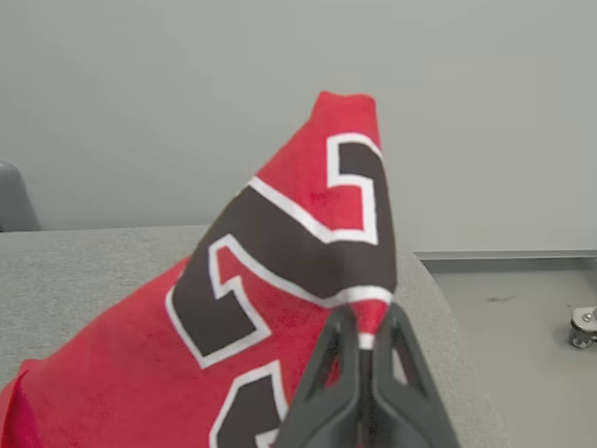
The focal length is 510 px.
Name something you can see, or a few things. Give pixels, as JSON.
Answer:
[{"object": "red jersey", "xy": [109, 442]}]

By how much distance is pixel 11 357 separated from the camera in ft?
1.06

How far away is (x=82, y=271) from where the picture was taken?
1.292 feet

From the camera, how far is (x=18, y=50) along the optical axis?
0.49 meters

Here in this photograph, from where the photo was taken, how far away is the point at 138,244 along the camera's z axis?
0.40 metres
